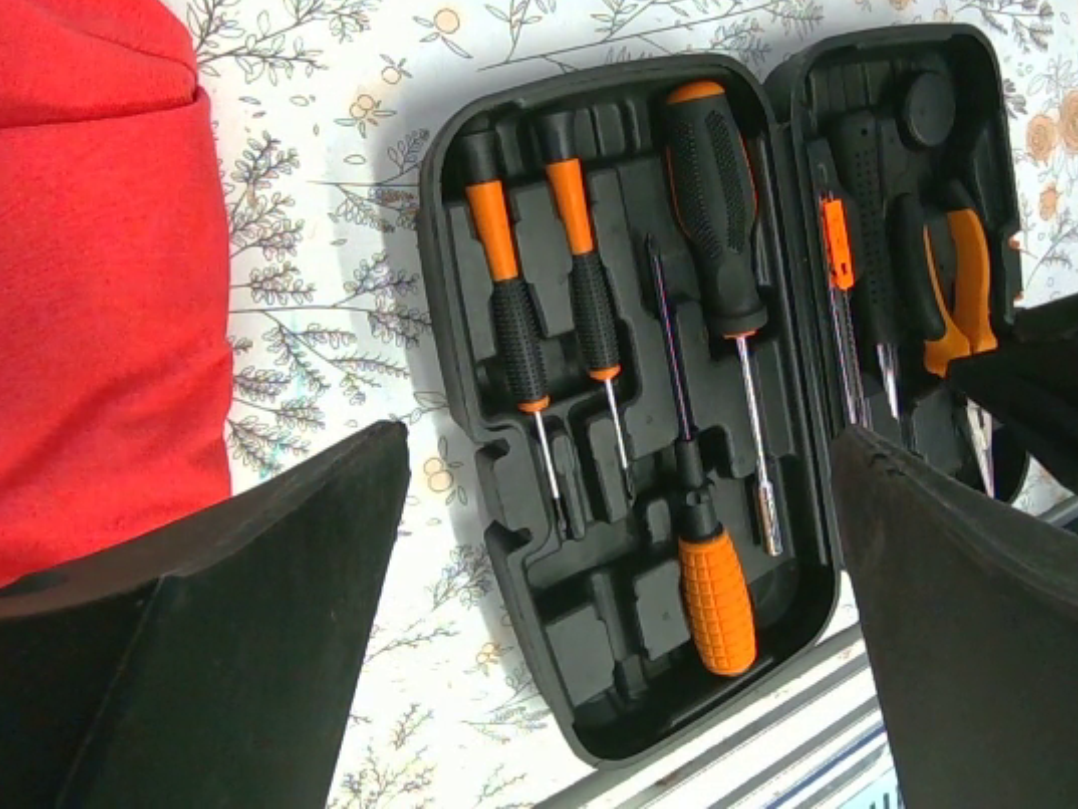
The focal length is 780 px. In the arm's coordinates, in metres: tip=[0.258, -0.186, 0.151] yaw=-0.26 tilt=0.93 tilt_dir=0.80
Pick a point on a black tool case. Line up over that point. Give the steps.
Black tool case: pixel (593, 597)
Spot straight below the gripper: (396, 357)
Gap right in the image: about 0.064 m
Gap up in the image: about -0.092 m
Image right, in the arm's axes = (cos(yaw), sin(yaw)) = (cos(-0.26), sin(-0.26)) = (0.966, -0.257)
Image up, in the arm's axes = (-sin(yaw), cos(yaw)) = (0.257, 0.966)
Move = gap right * image right + gap up * image up = 0.064 * (0.966, -0.257) + (-0.092) * (0.257, 0.966) = (0.038, -0.105) m
Goal = tip + move = (0.258, -0.186) + (0.038, -0.105) = (0.296, -0.291) m
Distance to move = sqrt(0.038^2 + (-0.105)^2) = 0.112 m
Lined up to begin with (within 0.02 m)? 0.112 >= 0.02, so no
